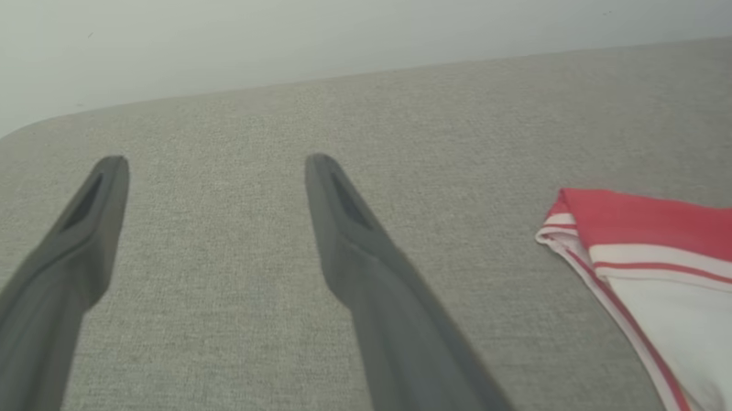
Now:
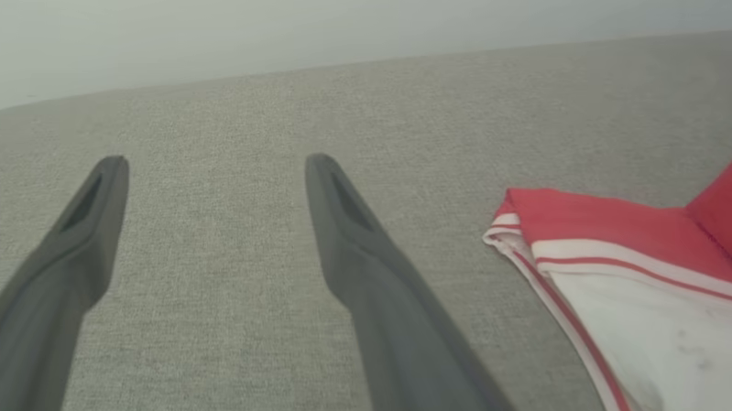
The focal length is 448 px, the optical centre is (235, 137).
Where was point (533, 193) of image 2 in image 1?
[588, 193]
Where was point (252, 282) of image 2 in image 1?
[307, 277]
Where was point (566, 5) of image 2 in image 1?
[612, 8]
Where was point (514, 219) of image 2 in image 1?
[568, 219]
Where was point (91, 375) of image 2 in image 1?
[158, 361]
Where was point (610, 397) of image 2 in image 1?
[666, 389]
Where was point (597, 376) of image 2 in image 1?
[653, 369]
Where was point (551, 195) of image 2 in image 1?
[602, 195]
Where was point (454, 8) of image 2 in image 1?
[496, 14]
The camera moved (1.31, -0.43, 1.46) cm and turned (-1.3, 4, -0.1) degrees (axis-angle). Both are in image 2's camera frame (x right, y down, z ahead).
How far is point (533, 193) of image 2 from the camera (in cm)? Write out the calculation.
Same point in image 1: (588, 193)
Lens distortion: too large to triangulate
Estimated depth ~ 23.3 cm
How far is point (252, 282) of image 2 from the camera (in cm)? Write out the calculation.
Same point in image 1: (307, 277)
Lens distortion: small
Corrected for the turn = (307, 277) rotated by (1.3, -4, 0.1) degrees = (275, 265)
Shift in x = 275 - 252 = 23 px
Pixels from centre = 275 - 235 = 40 px
Depth = (focal length * move right - pixels from centre * move ahead) / shift = (448 * 1.31 - 40 * 1.46) / 23 = (586.88 - 58.4) / 23 = 528.48 / 23 = 23.0 cm
